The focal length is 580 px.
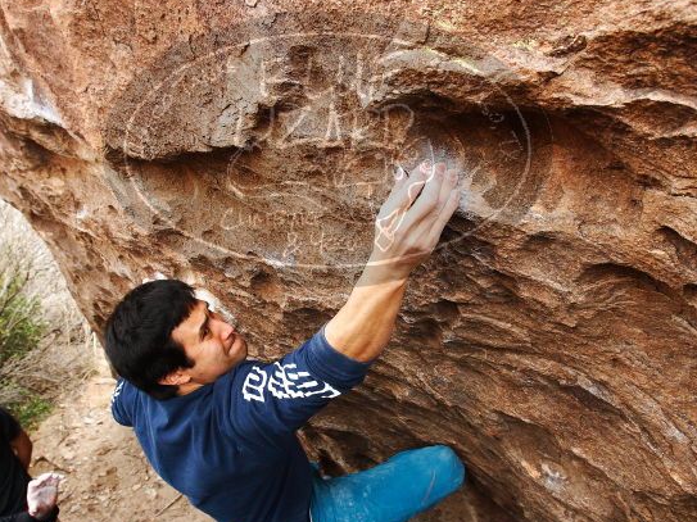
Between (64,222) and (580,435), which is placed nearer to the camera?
(580,435)

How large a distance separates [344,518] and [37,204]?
1853mm

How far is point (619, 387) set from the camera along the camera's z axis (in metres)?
1.33

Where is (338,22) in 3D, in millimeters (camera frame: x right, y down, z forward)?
(-22, -481, 1186)

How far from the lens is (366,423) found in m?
2.25

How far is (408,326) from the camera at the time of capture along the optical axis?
64.1 inches

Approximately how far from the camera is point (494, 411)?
5.39 feet

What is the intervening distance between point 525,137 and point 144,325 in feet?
3.09

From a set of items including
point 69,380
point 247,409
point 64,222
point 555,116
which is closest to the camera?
point 555,116

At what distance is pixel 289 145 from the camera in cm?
142

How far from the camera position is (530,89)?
1052mm

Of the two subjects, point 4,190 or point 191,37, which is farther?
point 4,190

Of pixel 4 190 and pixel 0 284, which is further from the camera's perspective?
pixel 0 284

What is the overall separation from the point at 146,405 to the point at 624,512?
4.33 ft

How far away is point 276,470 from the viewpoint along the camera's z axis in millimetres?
1575

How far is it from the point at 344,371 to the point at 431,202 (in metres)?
0.39

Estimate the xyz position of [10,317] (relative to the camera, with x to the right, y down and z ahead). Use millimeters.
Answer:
(-3062, 513, 5097)

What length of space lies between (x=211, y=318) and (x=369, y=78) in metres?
0.68

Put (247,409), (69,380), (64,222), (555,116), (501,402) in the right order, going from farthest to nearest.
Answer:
(69,380) > (64,222) > (501,402) > (247,409) > (555,116)

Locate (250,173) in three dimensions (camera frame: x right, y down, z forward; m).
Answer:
(-0.26, -0.23, 1.56)

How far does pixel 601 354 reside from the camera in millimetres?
1330

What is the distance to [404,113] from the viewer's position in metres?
1.24

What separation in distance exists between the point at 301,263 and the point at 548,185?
727 millimetres
